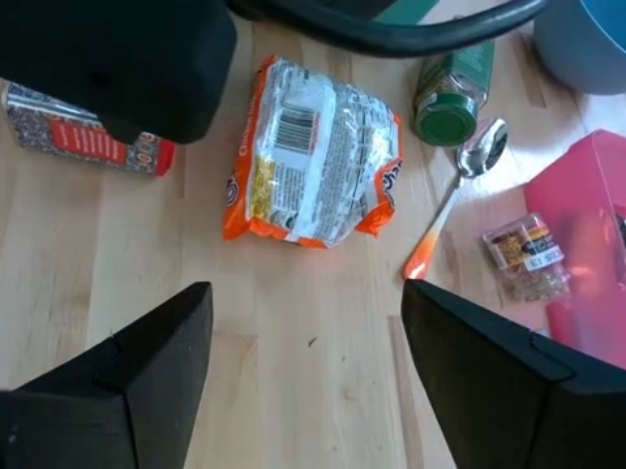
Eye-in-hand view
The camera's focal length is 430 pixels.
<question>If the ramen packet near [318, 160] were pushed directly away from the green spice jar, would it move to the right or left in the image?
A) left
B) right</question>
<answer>A</answer>
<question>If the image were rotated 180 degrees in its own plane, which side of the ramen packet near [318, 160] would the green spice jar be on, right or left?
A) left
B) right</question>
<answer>A</answer>
